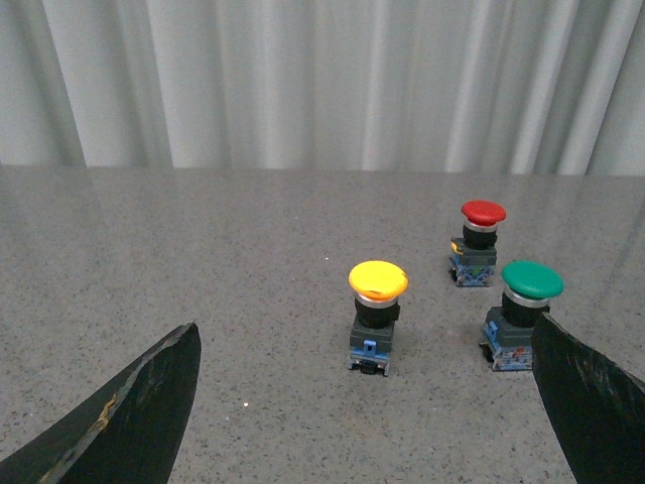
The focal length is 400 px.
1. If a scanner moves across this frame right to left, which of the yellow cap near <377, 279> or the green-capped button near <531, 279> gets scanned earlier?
the green-capped button
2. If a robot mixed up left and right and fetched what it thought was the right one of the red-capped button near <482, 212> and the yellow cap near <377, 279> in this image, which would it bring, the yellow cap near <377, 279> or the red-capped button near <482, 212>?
the yellow cap
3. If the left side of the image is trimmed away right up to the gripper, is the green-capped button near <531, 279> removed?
no
